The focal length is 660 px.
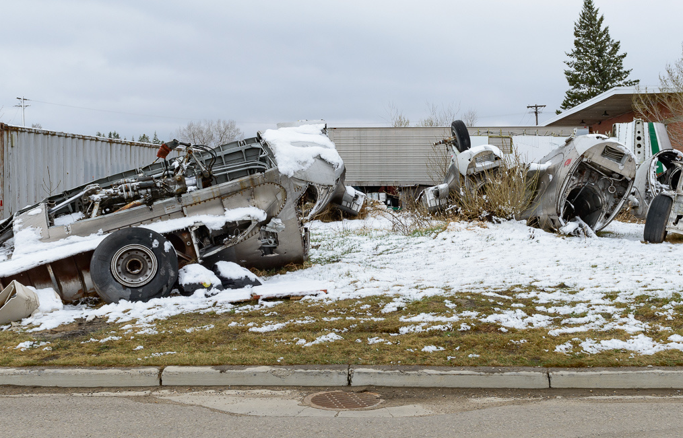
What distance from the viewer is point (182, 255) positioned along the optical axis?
8.61 metres

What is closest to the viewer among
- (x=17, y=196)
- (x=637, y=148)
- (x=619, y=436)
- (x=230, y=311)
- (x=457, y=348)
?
(x=619, y=436)

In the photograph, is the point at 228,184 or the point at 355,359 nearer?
the point at 355,359

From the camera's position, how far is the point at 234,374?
532cm

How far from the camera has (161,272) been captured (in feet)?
26.0

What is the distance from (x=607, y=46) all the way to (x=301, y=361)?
53.3m

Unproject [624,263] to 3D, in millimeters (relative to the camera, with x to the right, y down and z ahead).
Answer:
(4169, 656, 9687)

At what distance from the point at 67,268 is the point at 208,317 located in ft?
6.85

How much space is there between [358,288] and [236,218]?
1.84 m

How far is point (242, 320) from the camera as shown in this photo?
23.1 feet

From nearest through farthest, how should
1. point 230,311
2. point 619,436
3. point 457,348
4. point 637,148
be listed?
1. point 619,436
2. point 457,348
3. point 230,311
4. point 637,148

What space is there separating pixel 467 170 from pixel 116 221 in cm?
804

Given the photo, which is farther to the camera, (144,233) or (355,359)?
(144,233)

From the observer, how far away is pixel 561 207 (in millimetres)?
12870

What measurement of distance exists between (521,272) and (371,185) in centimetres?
1848

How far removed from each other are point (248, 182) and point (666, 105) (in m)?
20.6

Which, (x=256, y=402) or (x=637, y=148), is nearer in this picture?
(x=256, y=402)

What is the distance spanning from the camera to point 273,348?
5.90 m

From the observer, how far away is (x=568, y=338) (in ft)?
19.6

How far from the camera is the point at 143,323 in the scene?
23.0 feet

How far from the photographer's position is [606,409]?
4.58 meters

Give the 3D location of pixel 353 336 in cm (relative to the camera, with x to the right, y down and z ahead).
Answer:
(11, 111, 627)

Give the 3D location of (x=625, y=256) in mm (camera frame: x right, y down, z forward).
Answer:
(4454, 581, 10298)
